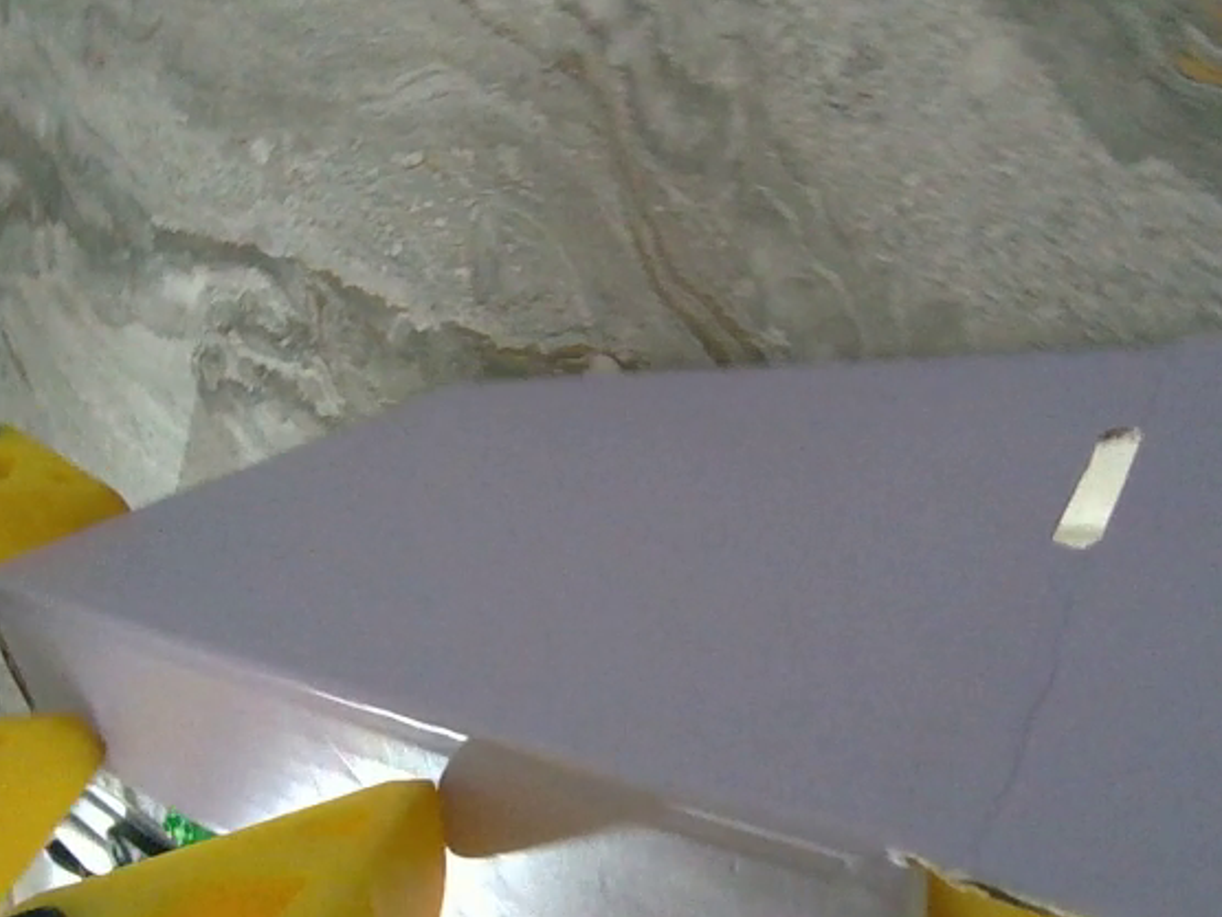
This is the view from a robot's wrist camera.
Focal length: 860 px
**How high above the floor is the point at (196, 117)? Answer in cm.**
0.0 centimeters

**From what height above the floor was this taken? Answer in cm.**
20.6 centimeters

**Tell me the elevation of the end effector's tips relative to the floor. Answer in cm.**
13.7 centimeters

